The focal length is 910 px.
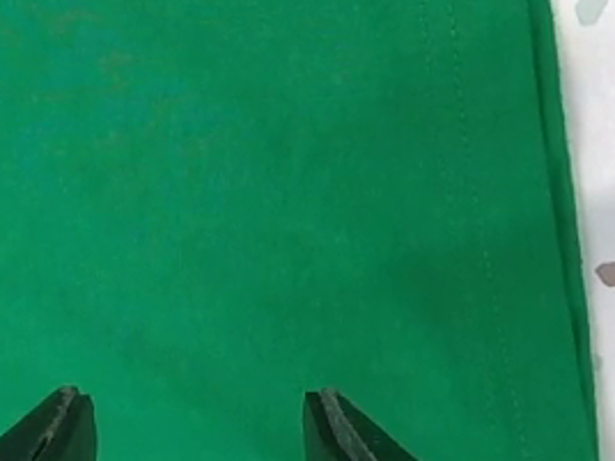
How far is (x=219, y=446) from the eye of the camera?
23.4cm

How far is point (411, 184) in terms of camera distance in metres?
0.20

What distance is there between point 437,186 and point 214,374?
75 mm

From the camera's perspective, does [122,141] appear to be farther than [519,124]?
Yes

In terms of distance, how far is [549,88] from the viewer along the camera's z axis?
18.9 centimetres

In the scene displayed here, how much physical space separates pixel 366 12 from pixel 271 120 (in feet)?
0.10

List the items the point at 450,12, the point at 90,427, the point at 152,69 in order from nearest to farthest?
the point at 90,427
the point at 450,12
the point at 152,69

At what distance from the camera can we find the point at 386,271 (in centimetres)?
20.9

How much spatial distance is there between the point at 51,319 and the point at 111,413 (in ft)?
0.10

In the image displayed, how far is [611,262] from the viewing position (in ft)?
0.64

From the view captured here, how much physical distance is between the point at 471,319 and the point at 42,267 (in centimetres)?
11.1

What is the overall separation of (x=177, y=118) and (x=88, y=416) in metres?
0.10

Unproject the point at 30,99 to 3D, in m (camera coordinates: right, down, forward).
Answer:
(-0.069, -0.033, 0.222)

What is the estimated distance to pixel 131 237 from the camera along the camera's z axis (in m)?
0.22

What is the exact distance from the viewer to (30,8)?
216mm

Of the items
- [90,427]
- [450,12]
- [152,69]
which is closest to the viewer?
[90,427]

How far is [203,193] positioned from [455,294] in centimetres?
6.3

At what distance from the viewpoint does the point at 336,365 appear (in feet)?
0.72

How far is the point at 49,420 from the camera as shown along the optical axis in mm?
120

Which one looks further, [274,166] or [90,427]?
[274,166]

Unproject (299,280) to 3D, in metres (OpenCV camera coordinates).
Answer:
(-0.002, 0.012, 0.215)

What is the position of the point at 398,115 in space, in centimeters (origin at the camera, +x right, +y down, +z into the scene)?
(1.9, -2.4, 19.8)
